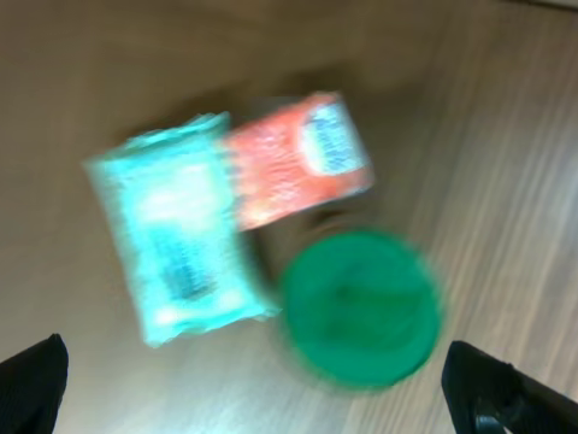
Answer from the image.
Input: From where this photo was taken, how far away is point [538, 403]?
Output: Estimated at 6.9 cm.
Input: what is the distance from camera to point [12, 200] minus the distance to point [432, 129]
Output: It's 4.5 cm deeper.
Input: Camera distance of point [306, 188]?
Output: About 22.1 cm from the camera.
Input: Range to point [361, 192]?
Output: Its depth is about 23.8 cm.
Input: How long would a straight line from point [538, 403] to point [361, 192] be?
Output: My estimate is 17.6 cm.
